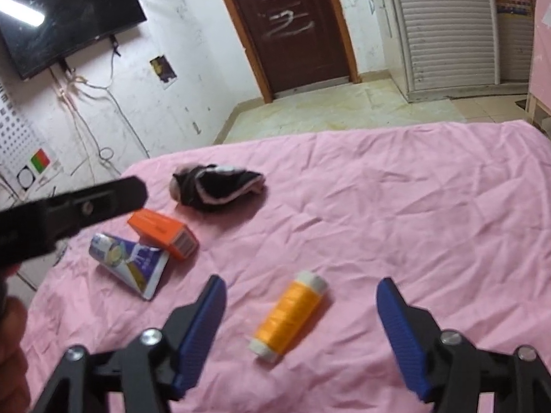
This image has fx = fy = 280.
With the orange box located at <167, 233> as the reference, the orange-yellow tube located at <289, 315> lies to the right in the picture.
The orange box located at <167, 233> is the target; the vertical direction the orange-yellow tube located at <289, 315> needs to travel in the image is up.
